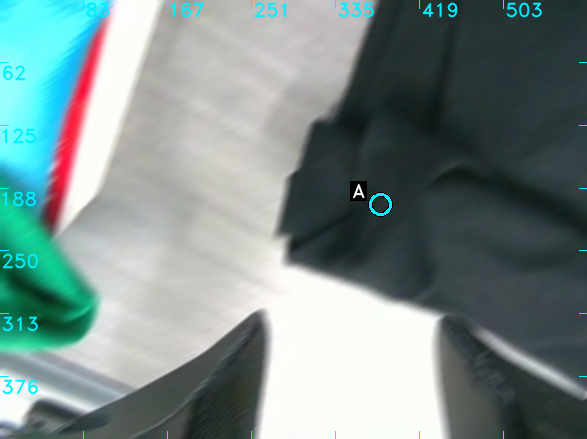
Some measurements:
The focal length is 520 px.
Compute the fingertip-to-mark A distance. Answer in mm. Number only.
56
